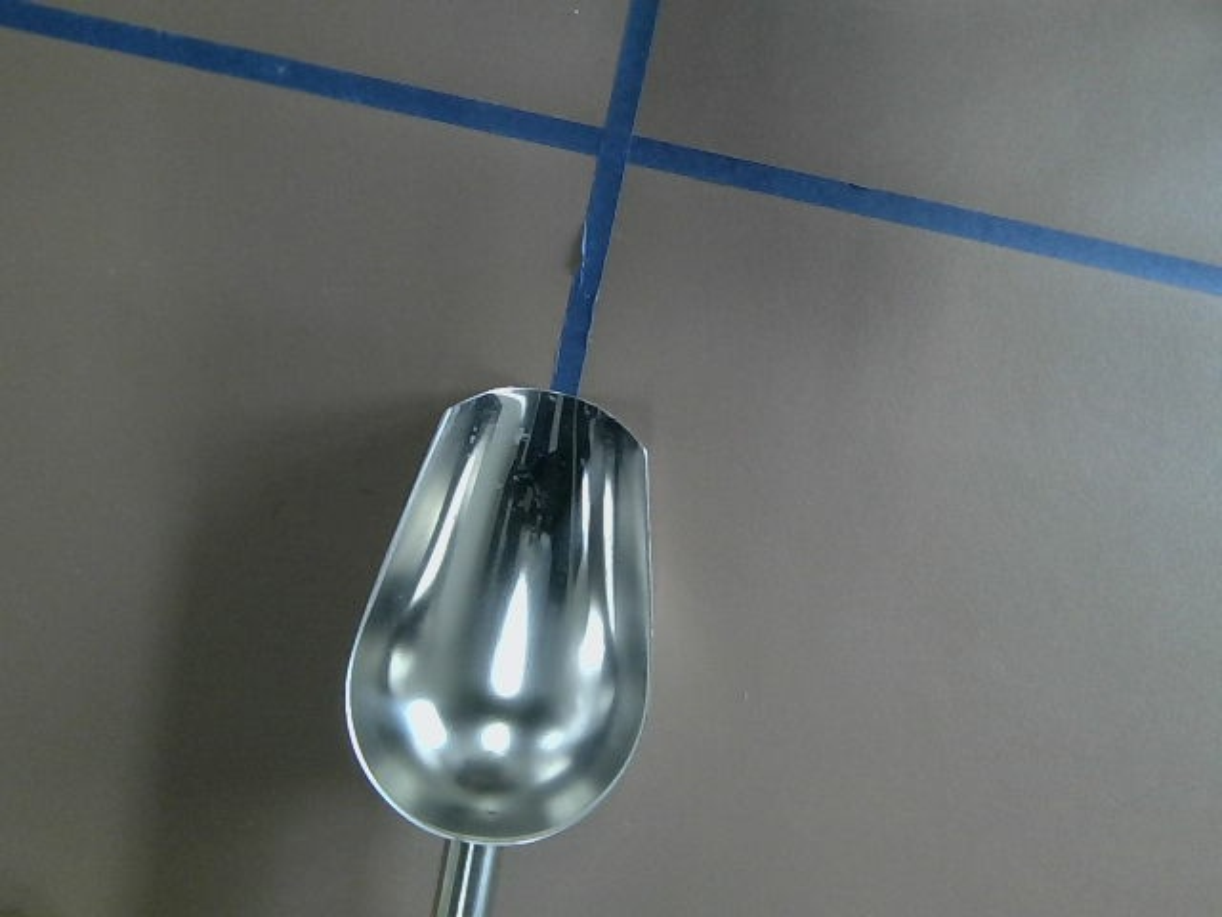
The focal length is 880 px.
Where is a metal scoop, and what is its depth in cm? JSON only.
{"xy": [499, 669], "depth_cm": 29.6}
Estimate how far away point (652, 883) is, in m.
0.338
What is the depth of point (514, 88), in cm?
31.1
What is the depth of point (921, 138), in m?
0.319
